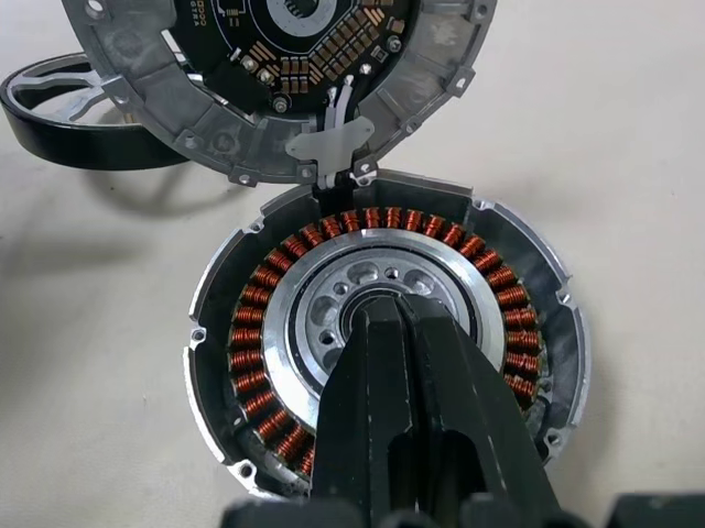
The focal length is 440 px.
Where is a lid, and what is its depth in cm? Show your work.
Position in the image: (310, 88)
Opposite edges: (108, 94), (462, 94)
Apparent size = 462 - 108 = 354 px
Real size ≈ 8.4 cm
Depth = focal length × real size / apparent size = 440 × 8.4 / 354 = 10.4 cm
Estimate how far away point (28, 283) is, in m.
0.153
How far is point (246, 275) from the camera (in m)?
0.121
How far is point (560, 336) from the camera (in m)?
0.105
